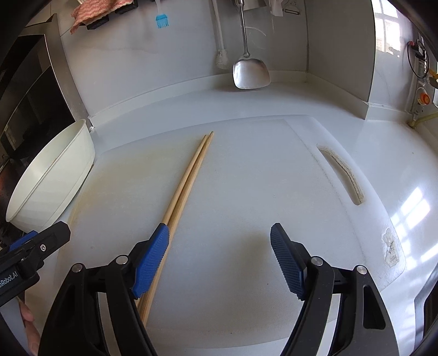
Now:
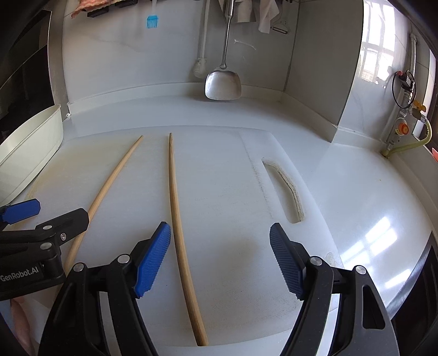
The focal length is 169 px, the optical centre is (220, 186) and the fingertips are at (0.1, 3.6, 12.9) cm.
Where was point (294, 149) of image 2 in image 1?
[335, 131]
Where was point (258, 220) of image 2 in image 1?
[328, 207]
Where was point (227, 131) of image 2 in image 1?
[274, 120]
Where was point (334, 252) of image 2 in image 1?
[391, 227]
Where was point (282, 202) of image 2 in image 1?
[344, 186]
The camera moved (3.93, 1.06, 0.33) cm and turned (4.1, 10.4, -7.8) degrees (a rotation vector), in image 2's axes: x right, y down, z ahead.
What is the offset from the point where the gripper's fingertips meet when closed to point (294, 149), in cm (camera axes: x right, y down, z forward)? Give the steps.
In image 1: (335, 131)
Lens distortion: too large to triangulate
Estimated depth ~ 25.6 cm
Right of the camera ~ 12.3 cm
Down from the camera ~ -6.2 cm
Offset = (right, down, depth) - fingertips = (12.3, -6.2, 25.6) - (0.1, 3.6, 12.9) = (12.2, -9.8, 12.7) cm
Between the fingers? no
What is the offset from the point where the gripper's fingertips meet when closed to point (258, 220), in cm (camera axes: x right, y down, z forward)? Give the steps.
In image 1: (328, 207)
Lens distortion: too large to triangulate
Estimated depth ~ 14.0 cm
Right of the camera = (x - centre x) * depth / focal length = (258 - 220) * 14.0 / 169 = 3.1 cm
Down from the camera = (y - centre y) * depth / focal length = (220 - 186) * 14.0 / 169 = 2.8 cm
Offset = (right, down, depth) - fingertips = (3.1, 2.8, 14.0) - (0.1, 3.6, 12.9) = (3.0, -0.8, 1.1) cm
Between the fingers? maybe
